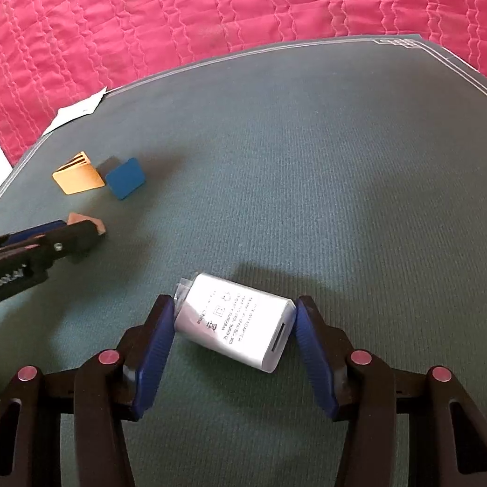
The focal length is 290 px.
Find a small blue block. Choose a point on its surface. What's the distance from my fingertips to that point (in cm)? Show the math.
Where the fingertips would meet: at (234, 305), depth: about 12.9 cm
Small blue block: at (124, 179), depth: about 22.2 cm
Ahead = object depth - fingertip depth = 22.2 - 12.9 = 9.3 cm
Right of the fingertips: about -8.9 cm
Down from the fingertips: about -7.5 cm
Distance = sqrt(ahead^2 + right^2 + down^2) = sqrt(9.3^2 + (-8.9)^2 + (-7.5)^2) = 14.9 cm
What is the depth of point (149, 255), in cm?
17.5
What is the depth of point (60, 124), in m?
0.479
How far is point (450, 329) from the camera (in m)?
0.095
